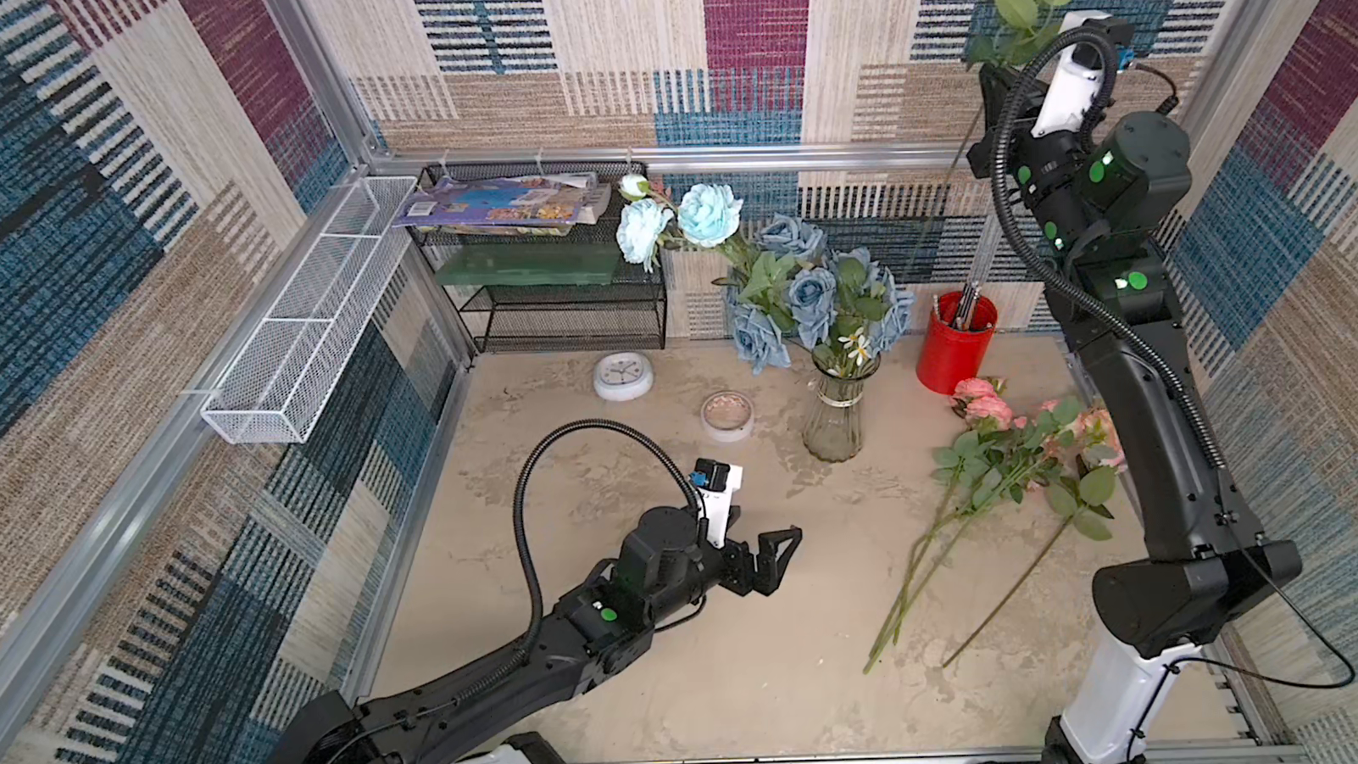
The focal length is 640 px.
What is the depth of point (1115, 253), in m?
0.532
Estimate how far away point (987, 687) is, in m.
0.839
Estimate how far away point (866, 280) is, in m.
0.803
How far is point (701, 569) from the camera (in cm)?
67.9
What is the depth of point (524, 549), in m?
0.635
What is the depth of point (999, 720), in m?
0.813
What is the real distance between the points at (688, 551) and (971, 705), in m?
0.475
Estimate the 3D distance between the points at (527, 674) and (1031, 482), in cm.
77.3
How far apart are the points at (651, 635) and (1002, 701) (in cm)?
49.8
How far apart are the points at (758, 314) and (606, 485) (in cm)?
42.3
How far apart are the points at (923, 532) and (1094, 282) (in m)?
0.555
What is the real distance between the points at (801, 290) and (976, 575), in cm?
48.6
